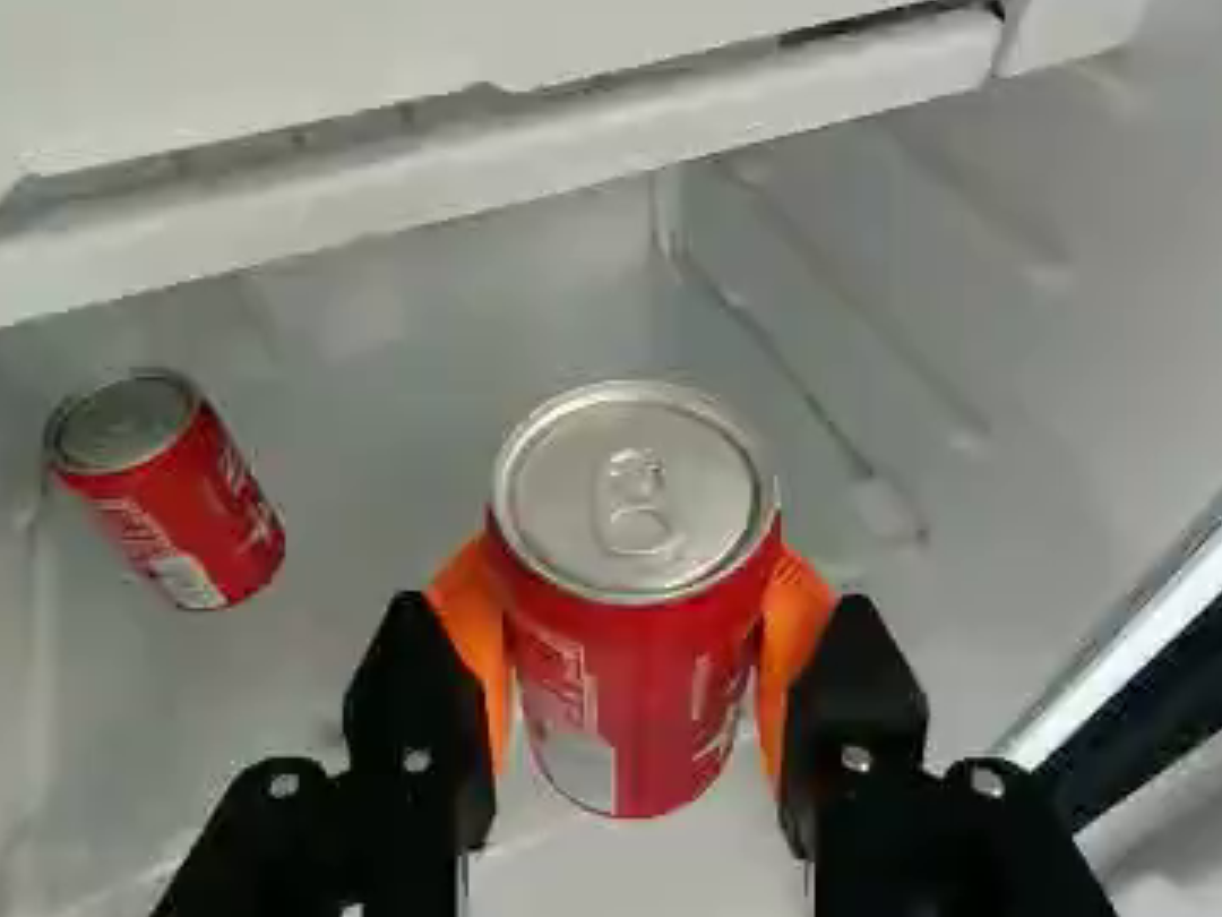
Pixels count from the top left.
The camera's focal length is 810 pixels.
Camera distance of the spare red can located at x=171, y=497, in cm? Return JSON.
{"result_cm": 30.9}
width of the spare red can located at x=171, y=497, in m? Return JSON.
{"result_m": 0.061}
